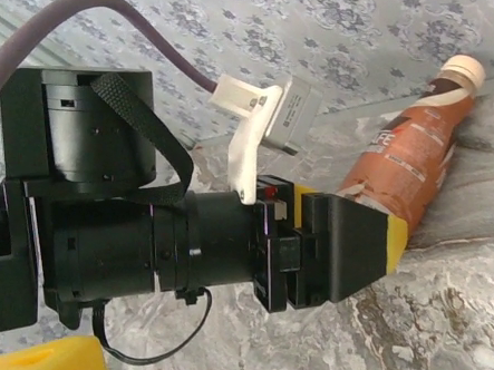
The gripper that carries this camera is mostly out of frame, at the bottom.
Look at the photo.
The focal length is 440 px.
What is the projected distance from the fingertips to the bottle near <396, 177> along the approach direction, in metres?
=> 0.192 metres.
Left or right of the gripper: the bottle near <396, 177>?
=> Right.
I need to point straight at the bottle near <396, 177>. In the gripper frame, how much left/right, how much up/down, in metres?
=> 0.063 metres right, 0.043 metres down.
